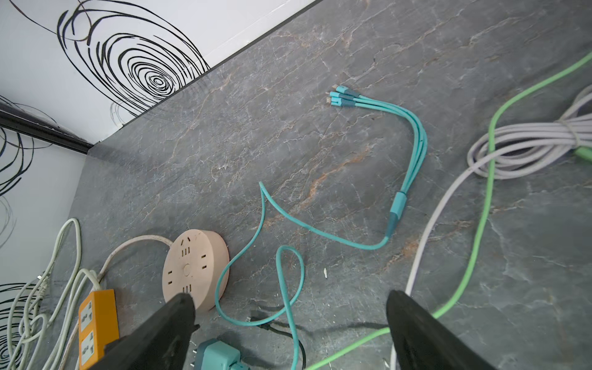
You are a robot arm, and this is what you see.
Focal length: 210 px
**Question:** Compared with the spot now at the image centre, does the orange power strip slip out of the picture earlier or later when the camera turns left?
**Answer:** Later.

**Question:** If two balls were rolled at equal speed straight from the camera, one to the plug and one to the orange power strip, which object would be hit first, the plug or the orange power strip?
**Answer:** The plug.

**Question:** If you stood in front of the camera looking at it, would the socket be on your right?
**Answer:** Yes.

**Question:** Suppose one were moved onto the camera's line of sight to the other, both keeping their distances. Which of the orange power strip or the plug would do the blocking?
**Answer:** The plug.

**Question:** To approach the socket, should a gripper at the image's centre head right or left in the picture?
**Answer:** Left.

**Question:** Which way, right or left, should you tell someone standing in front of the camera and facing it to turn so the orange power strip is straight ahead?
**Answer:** Right.

